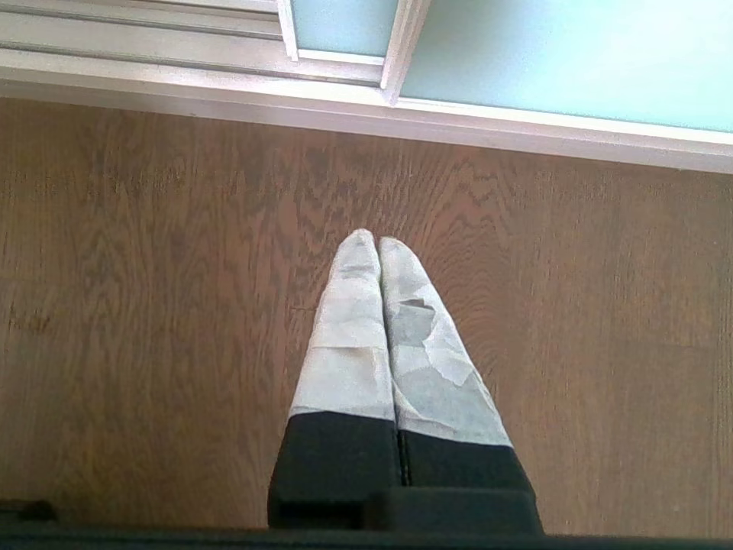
Operator: is pixel 414,163 closer than 800 millimeters to the camera
(yes/no)
Robot: yes
Operator: What is the depth value of the track located at 68,46?
Robot: about 522 millimeters
Operator: So how far away from us is pixel 241,279 in this picture?
Robot: about 600 millimeters
Operator: Identify the one closer to the camera: pixel 649,455 or pixel 72,507.
Robot: pixel 72,507
